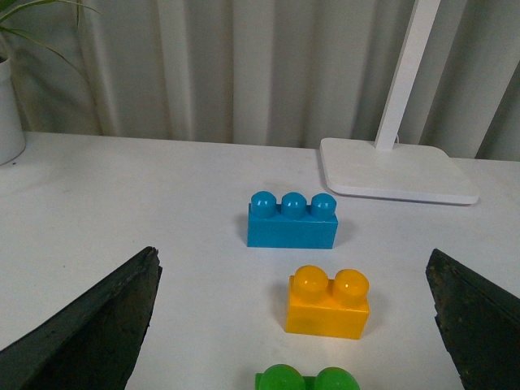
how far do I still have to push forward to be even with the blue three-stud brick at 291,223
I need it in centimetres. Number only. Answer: 20.2
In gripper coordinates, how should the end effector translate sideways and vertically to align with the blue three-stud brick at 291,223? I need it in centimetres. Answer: right by 2.3 / down by 12.4
